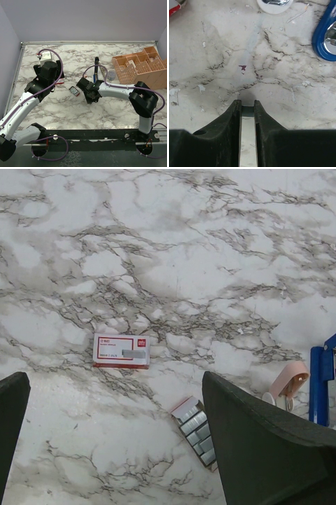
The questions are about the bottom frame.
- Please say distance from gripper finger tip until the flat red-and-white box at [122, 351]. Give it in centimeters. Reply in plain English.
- 21.5 cm in a straight line.
